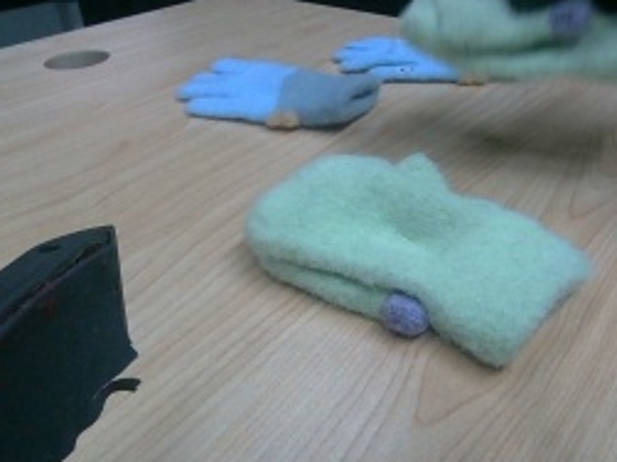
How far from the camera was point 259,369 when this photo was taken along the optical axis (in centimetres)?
16.7

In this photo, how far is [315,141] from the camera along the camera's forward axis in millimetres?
296

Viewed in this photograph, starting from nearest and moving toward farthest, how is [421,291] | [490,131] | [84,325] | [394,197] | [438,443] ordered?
1. [84,325]
2. [438,443]
3. [421,291]
4. [394,197]
5. [490,131]

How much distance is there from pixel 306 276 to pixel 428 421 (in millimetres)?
66

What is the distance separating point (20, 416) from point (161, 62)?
393mm

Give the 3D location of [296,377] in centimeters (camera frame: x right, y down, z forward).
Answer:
(-0.4, 4.5, 16.4)

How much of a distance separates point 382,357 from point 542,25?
0.159m

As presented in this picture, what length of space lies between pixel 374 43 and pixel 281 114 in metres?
0.152

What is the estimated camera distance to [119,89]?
14.77 inches

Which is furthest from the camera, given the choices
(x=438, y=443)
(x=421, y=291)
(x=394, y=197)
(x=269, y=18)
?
(x=269, y=18)

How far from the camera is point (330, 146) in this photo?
29.0 cm

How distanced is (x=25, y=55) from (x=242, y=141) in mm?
267

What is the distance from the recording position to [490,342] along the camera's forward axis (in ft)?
0.512

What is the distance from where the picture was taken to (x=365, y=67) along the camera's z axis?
37.7 cm

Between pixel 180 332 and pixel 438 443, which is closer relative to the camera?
pixel 438 443

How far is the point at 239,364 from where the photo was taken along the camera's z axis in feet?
0.553

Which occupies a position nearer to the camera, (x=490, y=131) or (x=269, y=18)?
(x=490, y=131)

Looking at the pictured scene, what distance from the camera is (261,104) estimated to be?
0.321 m

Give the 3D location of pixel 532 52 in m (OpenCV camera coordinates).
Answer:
(0.100, -0.079, 0.232)

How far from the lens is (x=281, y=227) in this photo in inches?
7.55

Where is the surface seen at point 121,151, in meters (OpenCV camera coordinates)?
(-0.102, -0.044, 0.296)

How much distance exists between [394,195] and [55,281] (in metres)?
0.143

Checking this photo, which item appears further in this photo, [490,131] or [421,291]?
[490,131]
